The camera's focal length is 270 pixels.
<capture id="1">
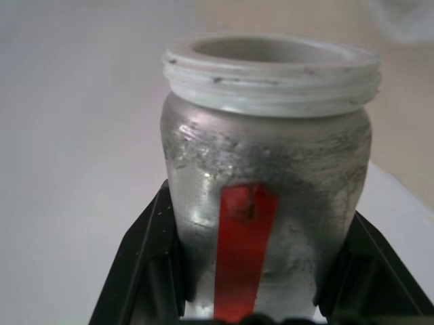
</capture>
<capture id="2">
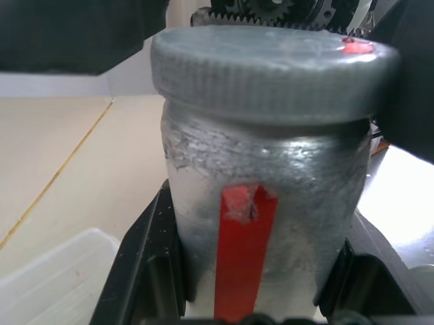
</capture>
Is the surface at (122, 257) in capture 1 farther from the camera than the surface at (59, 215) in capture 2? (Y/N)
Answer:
N
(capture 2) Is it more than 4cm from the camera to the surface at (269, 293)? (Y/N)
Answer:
Y
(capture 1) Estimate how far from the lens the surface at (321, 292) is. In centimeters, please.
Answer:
~6.9cm
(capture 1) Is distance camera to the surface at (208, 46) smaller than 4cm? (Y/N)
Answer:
N
